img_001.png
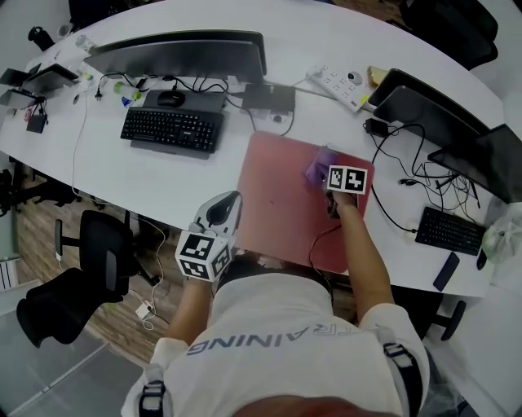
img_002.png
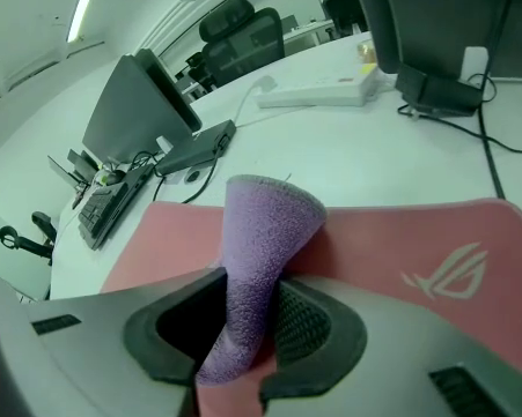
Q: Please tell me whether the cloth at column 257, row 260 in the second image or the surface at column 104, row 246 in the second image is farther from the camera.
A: surface at column 104, row 246 in the second image
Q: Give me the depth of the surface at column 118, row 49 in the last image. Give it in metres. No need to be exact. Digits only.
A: 2.19
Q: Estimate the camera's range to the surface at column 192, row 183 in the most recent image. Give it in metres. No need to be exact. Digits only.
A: 0.27
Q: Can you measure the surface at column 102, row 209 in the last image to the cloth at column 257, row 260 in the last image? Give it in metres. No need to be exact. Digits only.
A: 0.40
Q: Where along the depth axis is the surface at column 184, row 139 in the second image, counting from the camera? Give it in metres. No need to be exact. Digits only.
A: 0.37
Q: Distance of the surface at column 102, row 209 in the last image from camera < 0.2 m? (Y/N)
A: N
